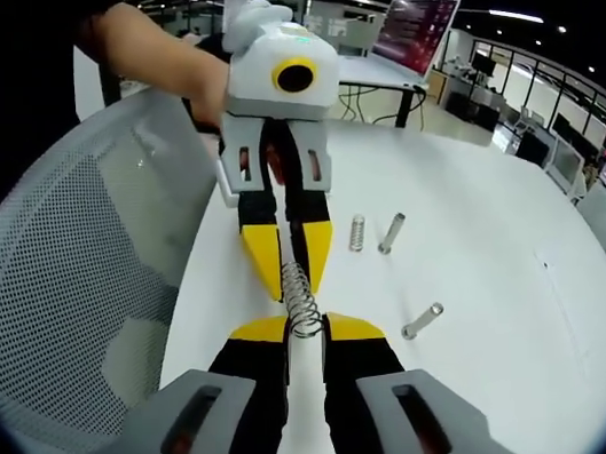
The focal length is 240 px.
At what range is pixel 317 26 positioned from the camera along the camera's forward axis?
13.551 ft

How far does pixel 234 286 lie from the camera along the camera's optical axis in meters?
0.237

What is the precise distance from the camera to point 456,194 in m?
0.403

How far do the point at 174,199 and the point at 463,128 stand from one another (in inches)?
184.35

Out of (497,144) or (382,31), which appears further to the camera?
(497,144)

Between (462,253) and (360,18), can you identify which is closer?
(462,253)

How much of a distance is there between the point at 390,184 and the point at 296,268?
0.305 meters

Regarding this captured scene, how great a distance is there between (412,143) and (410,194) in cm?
24.8

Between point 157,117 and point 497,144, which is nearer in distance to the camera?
point 157,117

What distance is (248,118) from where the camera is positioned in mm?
157

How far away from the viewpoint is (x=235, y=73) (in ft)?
0.407

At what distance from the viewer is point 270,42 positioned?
0.352ft

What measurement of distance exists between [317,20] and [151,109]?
5902 millimetres

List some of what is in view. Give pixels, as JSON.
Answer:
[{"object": "grey mesh chair", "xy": [72, 285]}]

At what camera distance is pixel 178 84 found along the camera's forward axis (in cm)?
18.8

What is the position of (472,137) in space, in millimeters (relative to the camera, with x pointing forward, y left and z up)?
(3156, -2865, 1442)

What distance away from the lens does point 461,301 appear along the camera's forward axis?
24.1cm

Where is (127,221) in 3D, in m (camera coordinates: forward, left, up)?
(0.204, 0.180, 0.003)
